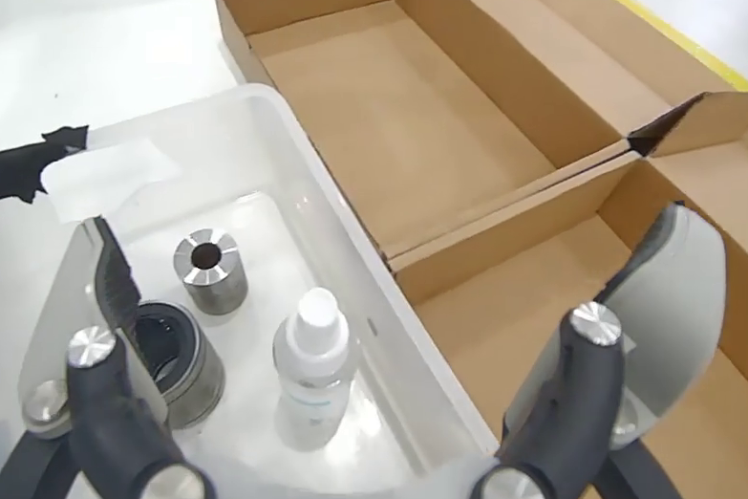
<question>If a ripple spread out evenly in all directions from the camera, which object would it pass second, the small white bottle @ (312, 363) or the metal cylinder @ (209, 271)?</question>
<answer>The metal cylinder.</answer>
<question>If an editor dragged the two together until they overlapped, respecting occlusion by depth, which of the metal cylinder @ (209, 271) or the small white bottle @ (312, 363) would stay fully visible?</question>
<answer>The small white bottle.</answer>
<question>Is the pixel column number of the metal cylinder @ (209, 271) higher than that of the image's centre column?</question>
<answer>No.</answer>
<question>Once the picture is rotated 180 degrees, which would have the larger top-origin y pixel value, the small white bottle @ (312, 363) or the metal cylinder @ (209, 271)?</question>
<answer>The metal cylinder.</answer>
